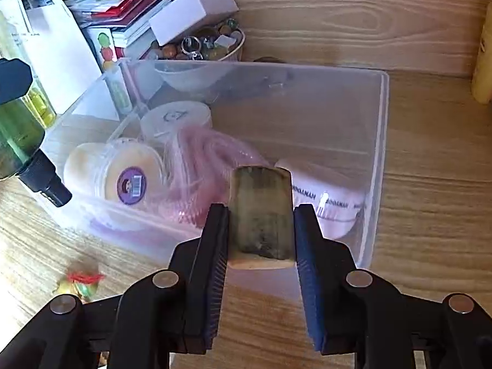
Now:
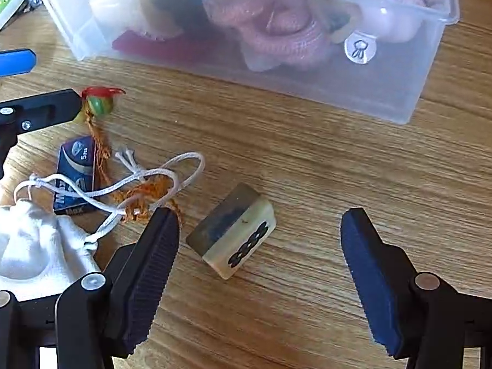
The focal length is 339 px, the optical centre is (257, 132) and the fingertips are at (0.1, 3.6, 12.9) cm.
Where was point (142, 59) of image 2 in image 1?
[116, 242]
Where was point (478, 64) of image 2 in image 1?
[420, 227]
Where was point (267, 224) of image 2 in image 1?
out of view
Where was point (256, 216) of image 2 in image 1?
out of view
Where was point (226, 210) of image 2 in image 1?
out of view
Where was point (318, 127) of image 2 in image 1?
[266, 316]
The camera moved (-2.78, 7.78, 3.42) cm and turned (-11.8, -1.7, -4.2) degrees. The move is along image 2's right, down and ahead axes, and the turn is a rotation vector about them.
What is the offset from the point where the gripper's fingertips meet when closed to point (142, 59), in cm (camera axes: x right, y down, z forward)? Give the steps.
In image 1: (116, 242)
Lens distortion: too large to triangulate
Depth ≈ 22.1 cm
Right of the camera ≈ -7.9 cm
Down from the camera ≈ -5.0 cm
Offset = (right, down, depth) - fingertips = (-7.9, -5.0, 22.1) - (0.1, 3.6, 12.9) = (-8.0, -8.6, 9.2) cm
Would closing now pinch that exact spot? no
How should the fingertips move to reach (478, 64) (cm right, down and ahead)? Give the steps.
In image 1: (420, 227)
Lens distortion: too large to triangulate
Depth ≈ 19.0 cm
Right of the camera ≈ 14.9 cm
Down from the camera ≈ -4.6 cm
Offset = (right, down, depth) - fingertips = (14.9, -4.6, 19.0) - (0.1, 3.6, 12.9) = (14.8, -8.2, 6.1) cm
Would closing now pinch that exact spot? no
